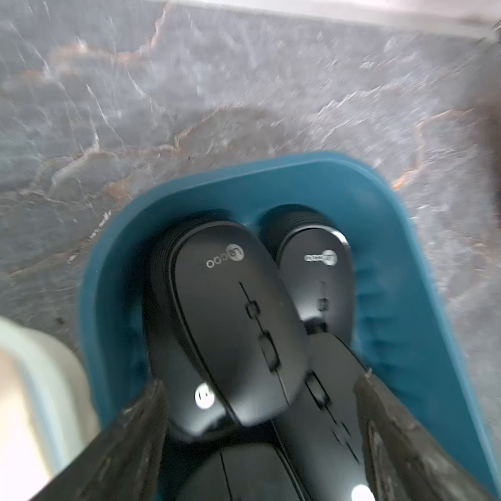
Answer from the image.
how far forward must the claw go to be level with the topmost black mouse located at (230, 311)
37mm
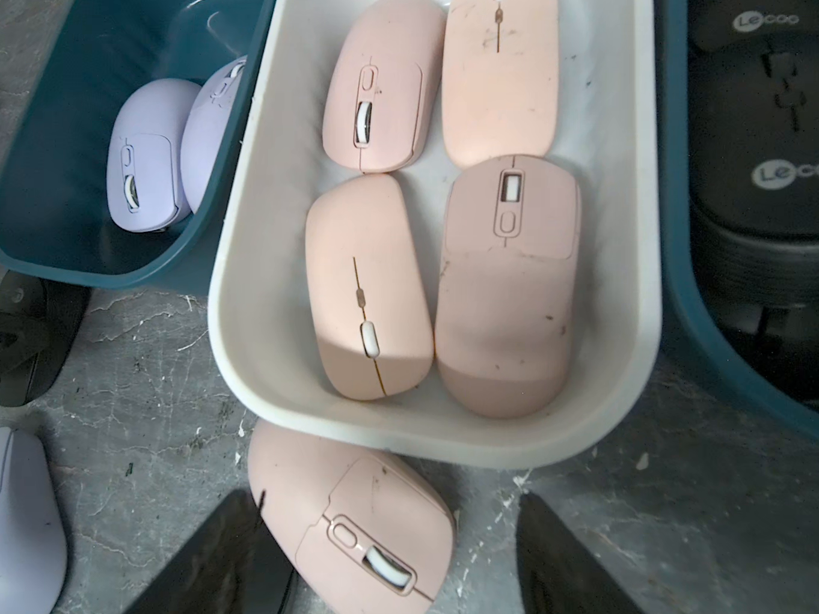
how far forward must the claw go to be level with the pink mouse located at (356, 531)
38mm
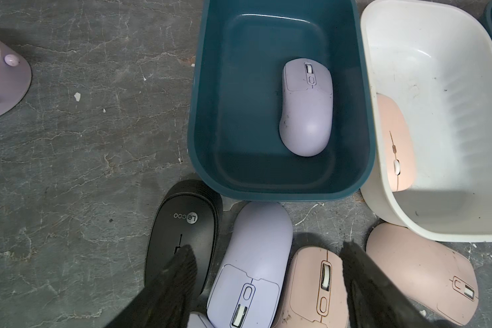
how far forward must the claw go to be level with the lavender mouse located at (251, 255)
65mm
